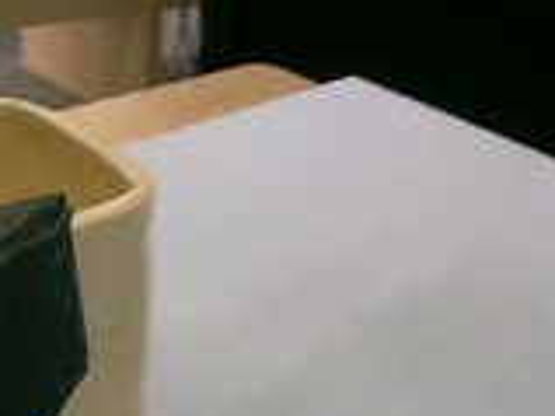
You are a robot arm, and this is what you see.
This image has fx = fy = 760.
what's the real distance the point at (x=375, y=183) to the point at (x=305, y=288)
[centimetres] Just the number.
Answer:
12.8
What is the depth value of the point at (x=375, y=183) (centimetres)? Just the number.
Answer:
48.0
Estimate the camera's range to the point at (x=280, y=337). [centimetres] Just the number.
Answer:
34.2
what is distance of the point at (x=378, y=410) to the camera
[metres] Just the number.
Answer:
0.306
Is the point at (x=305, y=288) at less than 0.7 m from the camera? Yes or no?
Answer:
Yes
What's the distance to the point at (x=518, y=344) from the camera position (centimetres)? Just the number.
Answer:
35.2
